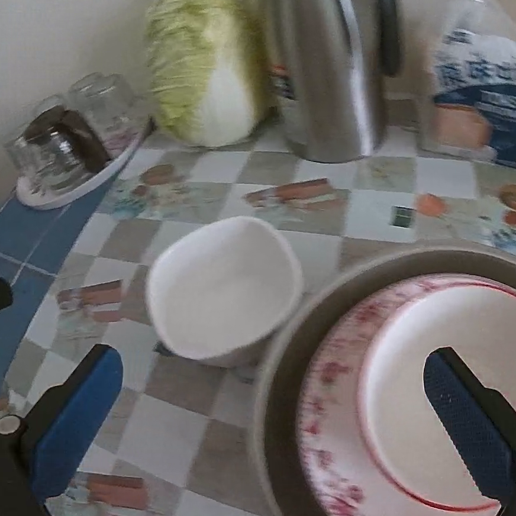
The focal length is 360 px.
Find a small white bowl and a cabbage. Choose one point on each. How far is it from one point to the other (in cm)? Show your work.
Small white bowl: pixel (228, 284), depth ≈ 32.0 cm
Cabbage: pixel (205, 57), depth ≈ 33.9 cm
Gap in the image plane ≈ 23.1 cm
Depth gap = 33.9 − 32.0 = 1.9 cm
Distance = √(gap in the image plane² + depth gap²) = √(23.1² + 1.9²) = 23.2 cm
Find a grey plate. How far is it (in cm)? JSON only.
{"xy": [291, 490], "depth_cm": 16.1}
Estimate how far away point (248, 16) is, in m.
0.340
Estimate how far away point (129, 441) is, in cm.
25.0
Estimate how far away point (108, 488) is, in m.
0.224
